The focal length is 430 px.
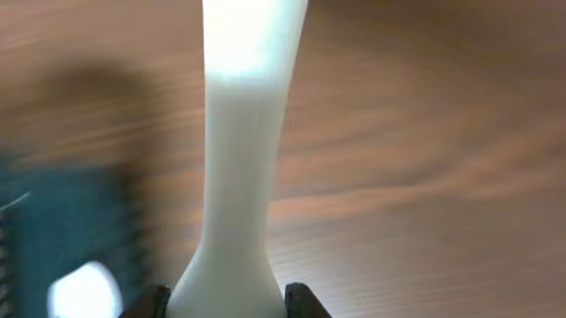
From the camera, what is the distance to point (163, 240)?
29.2 centimetres

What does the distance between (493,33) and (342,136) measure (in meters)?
0.110

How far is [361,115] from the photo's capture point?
28.9 centimetres

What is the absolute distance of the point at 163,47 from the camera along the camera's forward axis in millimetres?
295

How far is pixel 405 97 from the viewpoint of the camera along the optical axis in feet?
0.944

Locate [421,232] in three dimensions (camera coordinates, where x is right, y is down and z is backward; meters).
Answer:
(0.086, 0.046, -0.286)

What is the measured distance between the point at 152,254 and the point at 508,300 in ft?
0.747

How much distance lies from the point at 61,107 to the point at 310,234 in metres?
0.200

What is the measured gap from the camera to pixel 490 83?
0.286 m

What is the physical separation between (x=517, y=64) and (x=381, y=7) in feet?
0.292

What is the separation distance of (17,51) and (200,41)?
14.1cm

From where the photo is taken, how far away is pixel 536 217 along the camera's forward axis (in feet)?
0.930

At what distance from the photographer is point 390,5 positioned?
0.949 feet

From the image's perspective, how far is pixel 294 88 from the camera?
0.954 ft

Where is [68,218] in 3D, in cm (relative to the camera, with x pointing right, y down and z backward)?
(-14.9, 4.2, -28.2)

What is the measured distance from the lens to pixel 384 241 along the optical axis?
287mm

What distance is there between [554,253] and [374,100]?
0.460 ft

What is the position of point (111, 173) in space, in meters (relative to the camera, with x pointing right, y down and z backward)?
(-0.123, 0.010, -0.295)
